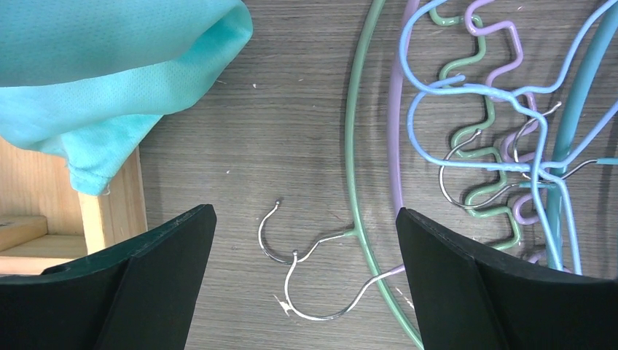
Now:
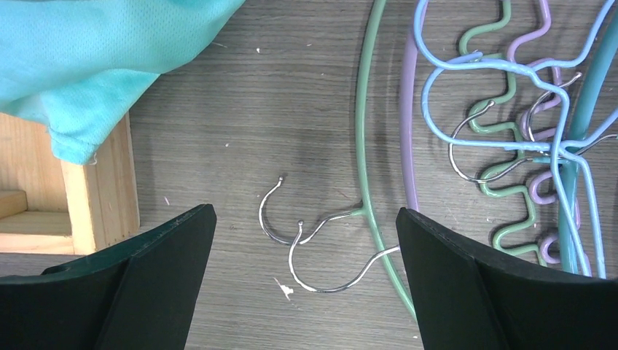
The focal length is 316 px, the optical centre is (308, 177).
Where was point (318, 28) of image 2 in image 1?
[308, 65]
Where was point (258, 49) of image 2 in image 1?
[254, 85]
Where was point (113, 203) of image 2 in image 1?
[124, 228]
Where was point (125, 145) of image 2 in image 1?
[135, 174]
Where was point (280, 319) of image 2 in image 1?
[281, 334]
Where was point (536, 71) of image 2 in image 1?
[515, 97]
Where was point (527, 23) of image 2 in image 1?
[502, 56]
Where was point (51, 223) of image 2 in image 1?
[68, 246]
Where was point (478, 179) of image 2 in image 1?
[463, 201]
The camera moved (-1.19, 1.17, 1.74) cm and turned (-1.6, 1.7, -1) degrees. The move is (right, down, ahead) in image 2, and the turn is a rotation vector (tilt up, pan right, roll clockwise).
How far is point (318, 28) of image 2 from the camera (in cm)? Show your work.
In image 1: (308, 65)
Lens distortion: small
With the camera's turn undone = (308, 65) rotated by (1.6, -1.7, 1) degrees = (301, 55)
Parallax in y = 55 − 28 = 27 px
Pixels from centre = 55 − 177 = -122 px
Depth = (focal length × move down − pixels from centre × move ahead) ÷ parallax = (316 × 1.17 − (-122) × 1.74) ÷ 27 = (369.72 − (-212.28)) ÷ 27 = 582 ÷ 27 = 21.6 cm
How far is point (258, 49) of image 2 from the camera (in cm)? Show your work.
In image 1: (254, 85)
Lens distortion: small
With the camera's turn undone = (254, 85) rotated by (1.6, -1.7, 1) degrees = (246, 74)
Parallax in y = 74 − 49 = 25 px
Pixels from centre = 74 − 177 = -103 px
Depth = (focal length × move down − pixels from centre × move ahead) ÷ parallax = (316 × 1.17 − (-103) × 1.74) ÷ 25 = (369.72 − (-179.22)) ÷ 25 = 548.94 ÷ 25 = 22.0 cm
